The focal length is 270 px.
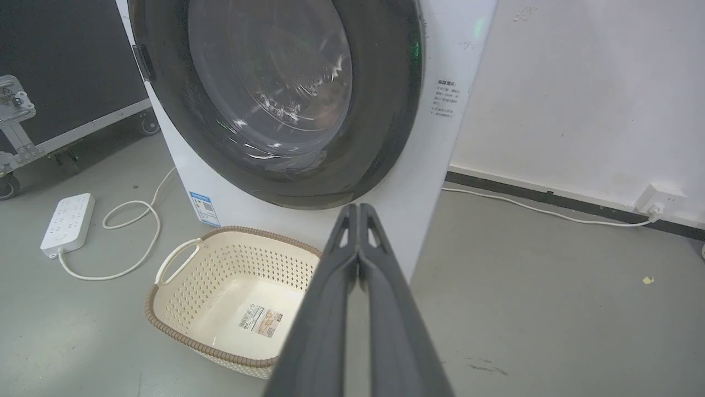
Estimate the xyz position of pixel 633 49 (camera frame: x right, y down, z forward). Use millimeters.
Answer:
(714, -374, 632)

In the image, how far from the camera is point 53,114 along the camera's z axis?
0.831 meters

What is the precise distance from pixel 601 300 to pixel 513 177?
0.433 m

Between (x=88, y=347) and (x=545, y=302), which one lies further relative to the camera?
(x=545, y=302)

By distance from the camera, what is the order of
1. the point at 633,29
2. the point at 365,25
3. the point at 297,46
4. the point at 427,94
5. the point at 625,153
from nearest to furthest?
1. the point at 365,25
2. the point at 427,94
3. the point at 297,46
4. the point at 633,29
5. the point at 625,153

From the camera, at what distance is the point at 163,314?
47.6 centimetres

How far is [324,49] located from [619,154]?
933mm

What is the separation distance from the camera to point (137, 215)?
0.829m

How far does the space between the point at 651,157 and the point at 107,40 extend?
6.036 feet

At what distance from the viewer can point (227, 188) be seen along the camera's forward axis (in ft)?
2.062

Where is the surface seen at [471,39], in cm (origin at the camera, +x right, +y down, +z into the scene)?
(13.8, -18.1, 30.3)

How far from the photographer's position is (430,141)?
1.284 ft

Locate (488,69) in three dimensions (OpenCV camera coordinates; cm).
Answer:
(40.1, -37.3, 77.0)

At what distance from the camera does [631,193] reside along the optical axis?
82.6 cm

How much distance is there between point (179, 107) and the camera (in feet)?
1.619

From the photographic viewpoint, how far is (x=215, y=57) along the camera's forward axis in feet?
1.536

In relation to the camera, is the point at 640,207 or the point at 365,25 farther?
the point at 640,207

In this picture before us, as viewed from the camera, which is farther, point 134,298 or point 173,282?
point 134,298

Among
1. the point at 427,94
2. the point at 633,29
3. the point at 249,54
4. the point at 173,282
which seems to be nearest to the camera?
the point at 427,94

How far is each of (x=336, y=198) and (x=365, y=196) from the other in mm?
62

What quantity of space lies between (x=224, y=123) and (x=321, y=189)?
23.7 cm

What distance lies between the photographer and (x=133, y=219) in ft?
2.665

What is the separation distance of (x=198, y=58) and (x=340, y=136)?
0.304m
